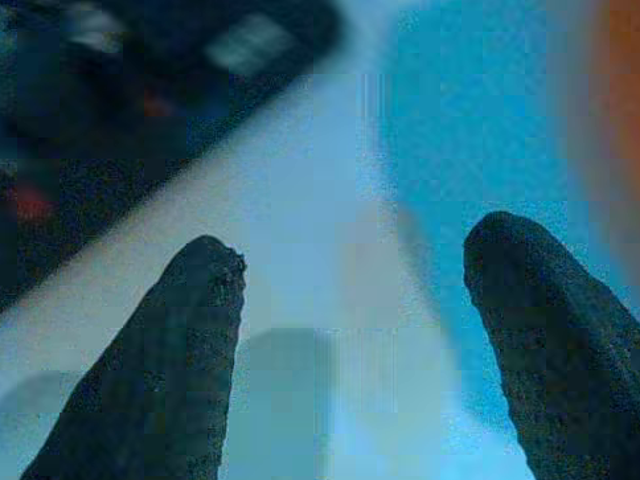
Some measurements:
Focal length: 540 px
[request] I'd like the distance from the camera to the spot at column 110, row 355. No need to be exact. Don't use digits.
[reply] Seventy-one millimetres.
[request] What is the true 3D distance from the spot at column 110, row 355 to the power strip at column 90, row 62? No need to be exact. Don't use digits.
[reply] One hundred thirty-three millimetres.
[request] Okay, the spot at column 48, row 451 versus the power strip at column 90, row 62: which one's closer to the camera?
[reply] The spot at column 48, row 451.
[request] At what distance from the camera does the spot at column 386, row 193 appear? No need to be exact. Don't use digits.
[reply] One hundred sixty-eight millimetres.
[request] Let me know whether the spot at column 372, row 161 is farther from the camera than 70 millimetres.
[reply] Yep.
